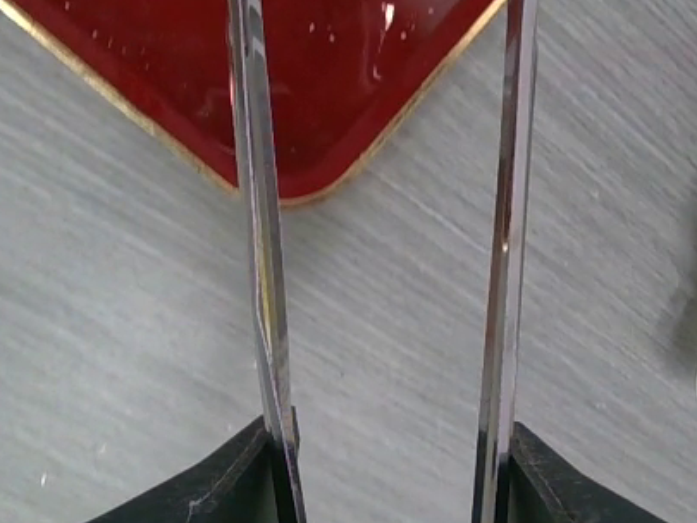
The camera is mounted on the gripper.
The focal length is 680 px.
(1) Advance the TCP 2 in along its approach direction: would it remain short of the dark red tray at <369, 16>?
[A] Yes
[B] No
Solution: A
(2) Which way, and how far, should the hand shift sideways to be centered on the dark red tray at <369, 16>?
Solution: Left 0.3 in.
